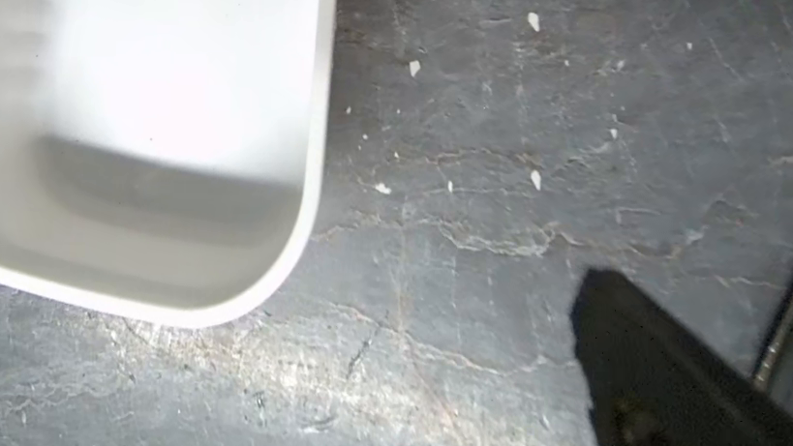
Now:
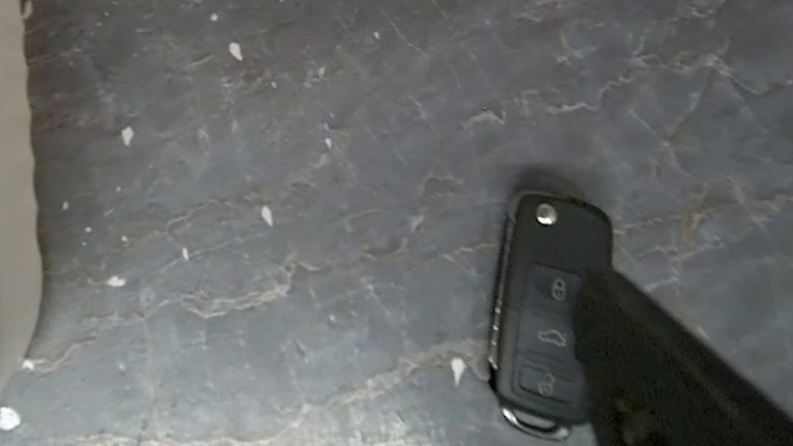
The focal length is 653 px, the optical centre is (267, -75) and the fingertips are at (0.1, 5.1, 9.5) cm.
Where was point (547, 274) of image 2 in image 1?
out of view
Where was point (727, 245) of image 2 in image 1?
out of view
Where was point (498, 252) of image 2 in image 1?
[783, 296]
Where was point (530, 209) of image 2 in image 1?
out of view
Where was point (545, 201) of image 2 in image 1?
out of view
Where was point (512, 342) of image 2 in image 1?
[786, 386]
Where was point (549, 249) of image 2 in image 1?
out of view
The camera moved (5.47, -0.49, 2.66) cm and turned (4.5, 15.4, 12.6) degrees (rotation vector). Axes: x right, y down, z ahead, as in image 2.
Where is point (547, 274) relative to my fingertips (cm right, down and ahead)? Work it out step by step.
In image 1: out of view, so can't triangulate
Estimated depth ≈ 21.4 cm
Right of the camera ≈ 9.2 cm
Down from the camera ≈ 10.7 cm
From the fingertips = (right, down, depth) - fingertips = (9.2, 10.7, 21.4) - (0.1, 5.1, 9.5) = (9.1, 5.6, 11.9) cm
Between the fingers? no
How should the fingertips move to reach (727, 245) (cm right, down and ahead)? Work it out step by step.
In image 1: out of view, so can't triangulate
Estimated depth ≈ 22.8 cm
Right of the camera ≈ 16.2 cm
Down from the camera ≈ 10.5 cm
From the fingertips = (right, down, depth) - fingertips = (16.2, 10.5, 22.8) - (0.1, 5.1, 9.5) = (16.1, 5.4, 13.3) cm
Between the fingers? no
